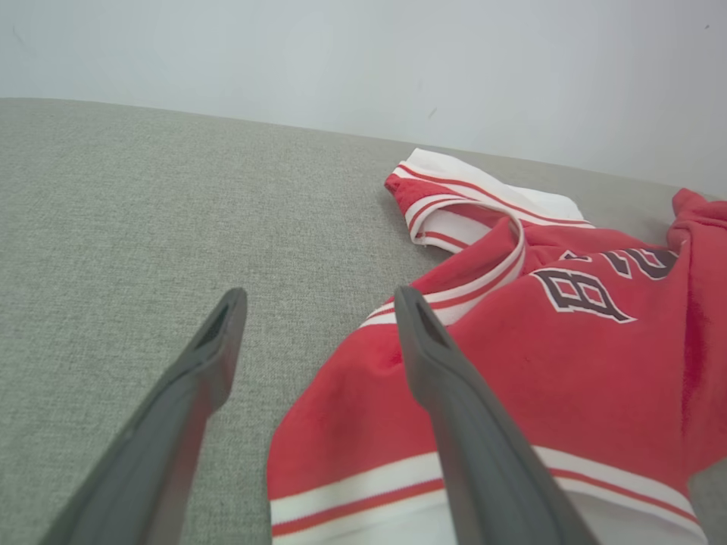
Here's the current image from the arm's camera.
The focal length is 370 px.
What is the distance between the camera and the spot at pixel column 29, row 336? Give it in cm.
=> Maybe 13.5 centimetres.
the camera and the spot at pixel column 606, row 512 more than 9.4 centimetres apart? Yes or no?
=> Yes
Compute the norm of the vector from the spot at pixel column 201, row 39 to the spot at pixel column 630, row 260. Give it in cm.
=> It comes to 55.4 centimetres.
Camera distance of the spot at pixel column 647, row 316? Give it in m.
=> The depth is 0.210 metres.
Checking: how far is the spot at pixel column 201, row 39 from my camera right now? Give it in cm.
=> The camera is 48.4 centimetres from the spot at pixel column 201, row 39.
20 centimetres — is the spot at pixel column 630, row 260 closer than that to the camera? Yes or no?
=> No
